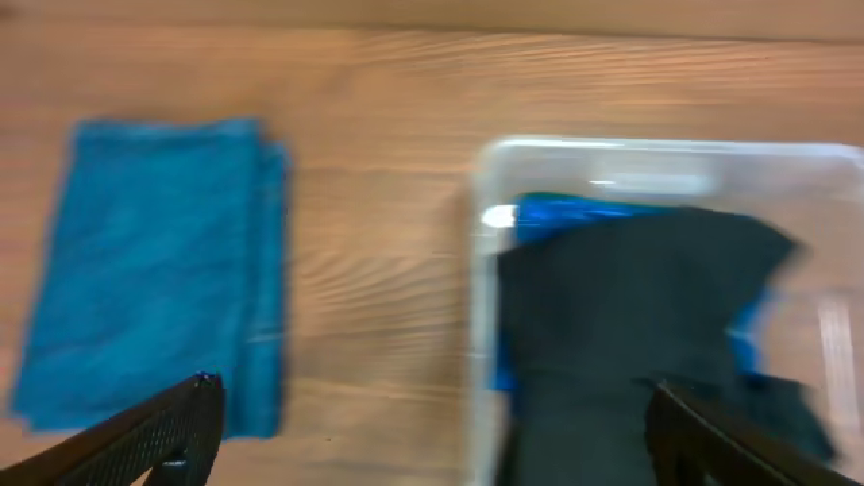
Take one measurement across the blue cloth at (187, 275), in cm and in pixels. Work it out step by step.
True span ≈ 21.4 cm
Opposite edges: (46, 271), (281, 278)
Span in pixels = √((281 - 46)² + (278 - 271)²) = 235 px
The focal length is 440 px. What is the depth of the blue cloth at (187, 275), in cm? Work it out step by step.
Depth = focal length · true span / span in pixels = 440 · 21.4 / 235 = 40.1 cm
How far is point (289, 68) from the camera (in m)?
0.482
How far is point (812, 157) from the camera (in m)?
0.306
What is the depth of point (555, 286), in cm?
33.5
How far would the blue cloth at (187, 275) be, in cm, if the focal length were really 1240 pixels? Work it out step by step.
Depth = focal length · true span / span in pixels = 1240 · 21.4 / 235 = 112.9 cm
